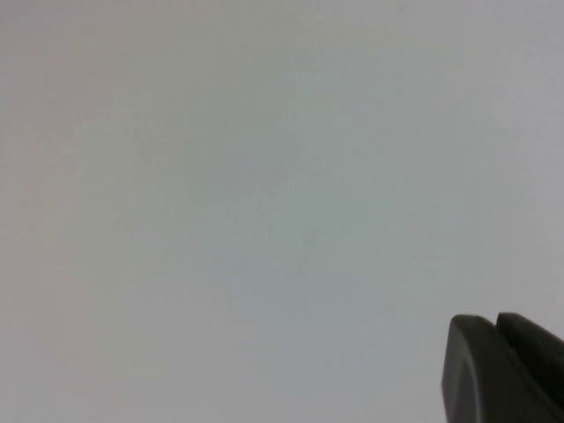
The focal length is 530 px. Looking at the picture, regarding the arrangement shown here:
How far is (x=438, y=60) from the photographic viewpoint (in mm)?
335

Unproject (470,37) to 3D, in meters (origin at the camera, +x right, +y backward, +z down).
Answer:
(0.115, -0.334, -0.111)

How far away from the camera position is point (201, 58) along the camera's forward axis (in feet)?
1.097

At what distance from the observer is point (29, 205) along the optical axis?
34.0 cm

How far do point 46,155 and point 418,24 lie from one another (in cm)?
24.5

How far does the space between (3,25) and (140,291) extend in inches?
7.29

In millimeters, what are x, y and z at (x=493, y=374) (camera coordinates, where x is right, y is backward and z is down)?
(35, -91, 26)

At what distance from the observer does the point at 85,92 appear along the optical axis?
33.6 cm

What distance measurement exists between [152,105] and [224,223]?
0.086m

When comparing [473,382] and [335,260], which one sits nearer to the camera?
[473,382]

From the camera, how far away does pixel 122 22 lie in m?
0.334

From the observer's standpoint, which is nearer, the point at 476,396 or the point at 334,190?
the point at 476,396

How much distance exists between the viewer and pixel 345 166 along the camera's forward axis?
33.7 cm

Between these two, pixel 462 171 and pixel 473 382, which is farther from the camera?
pixel 462 171

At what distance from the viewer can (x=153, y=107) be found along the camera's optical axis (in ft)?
1.101

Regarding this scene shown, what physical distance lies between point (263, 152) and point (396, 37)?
10.9 centimetres

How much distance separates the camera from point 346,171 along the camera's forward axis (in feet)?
1.105

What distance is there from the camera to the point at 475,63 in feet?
1.098

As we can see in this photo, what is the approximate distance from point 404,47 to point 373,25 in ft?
0.076

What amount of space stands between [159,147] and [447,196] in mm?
183

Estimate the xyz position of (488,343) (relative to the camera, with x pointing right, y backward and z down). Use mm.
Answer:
(38, -100, 23)
